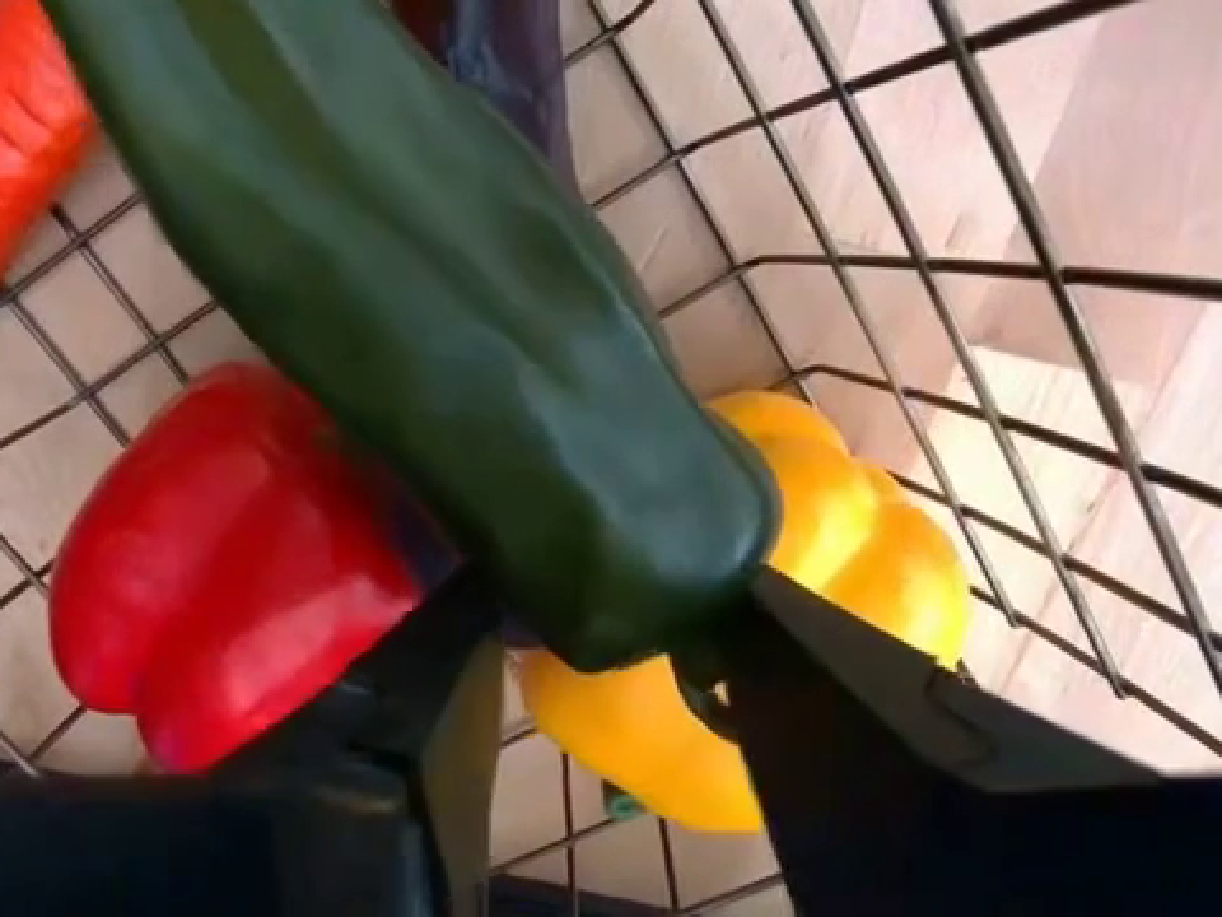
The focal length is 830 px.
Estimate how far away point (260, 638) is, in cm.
12.9
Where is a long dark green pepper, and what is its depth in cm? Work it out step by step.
Location: (434, 304)
Opposite edges: (305, 383), (541, 153)
Size in the image = √((541 - 305)² + (383 - 153)²) = 330 px
Real size ≈ 3.4 cm
Depth = focal length · real size / size in the image = 830 · 3.4 / 330 = 8.6 cm
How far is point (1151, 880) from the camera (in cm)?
4.2
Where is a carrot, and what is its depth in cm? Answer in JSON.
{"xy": [1, 128], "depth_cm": 16.0}
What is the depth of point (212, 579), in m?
0.13
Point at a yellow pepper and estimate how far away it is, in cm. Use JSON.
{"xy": [838, 561], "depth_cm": 13.4}
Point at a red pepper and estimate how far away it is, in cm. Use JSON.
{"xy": [230, 599], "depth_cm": 13.1}
